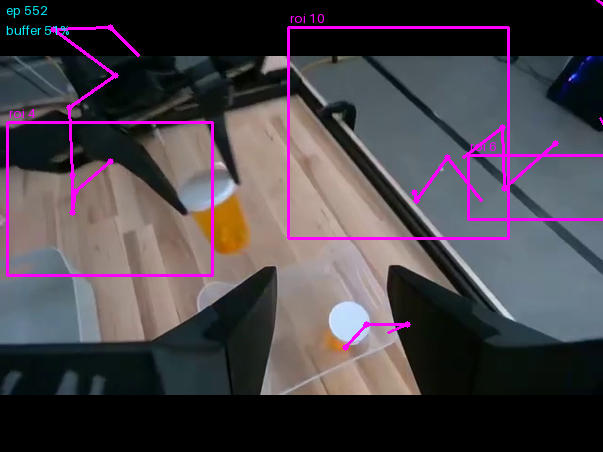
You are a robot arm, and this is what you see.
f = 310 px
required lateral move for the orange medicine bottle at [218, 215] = left
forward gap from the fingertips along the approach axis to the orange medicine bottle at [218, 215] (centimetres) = 14
